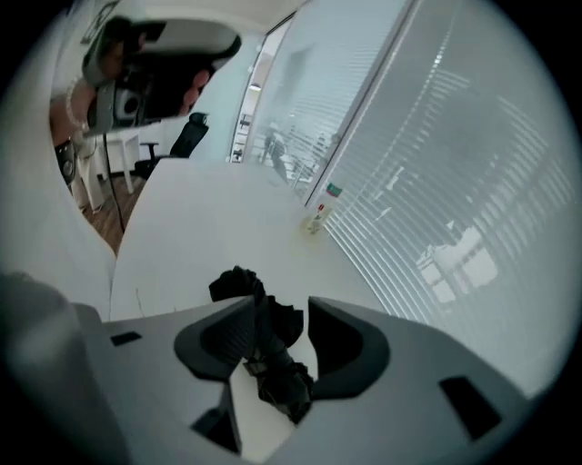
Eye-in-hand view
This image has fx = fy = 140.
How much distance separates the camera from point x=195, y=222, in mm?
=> 335
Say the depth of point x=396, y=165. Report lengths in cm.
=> 31.8
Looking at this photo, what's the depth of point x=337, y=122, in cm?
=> 43.8
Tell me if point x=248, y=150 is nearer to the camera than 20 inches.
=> no
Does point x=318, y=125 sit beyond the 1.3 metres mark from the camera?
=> no
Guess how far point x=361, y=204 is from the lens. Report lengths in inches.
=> 17.1
